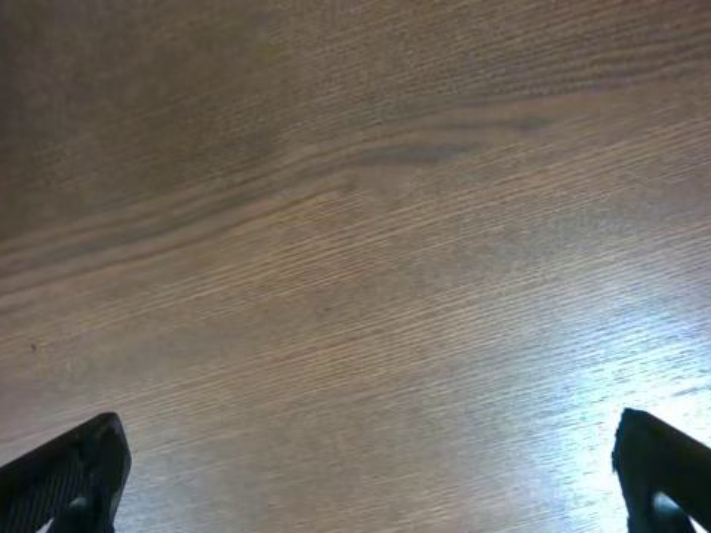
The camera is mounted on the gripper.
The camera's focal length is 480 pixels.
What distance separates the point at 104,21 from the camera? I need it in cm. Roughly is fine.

approximately 24 centimeters

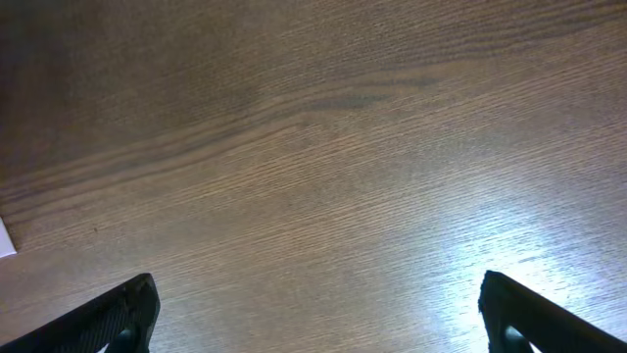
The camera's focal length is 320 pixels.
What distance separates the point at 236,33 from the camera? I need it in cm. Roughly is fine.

approximately 24 centimeters

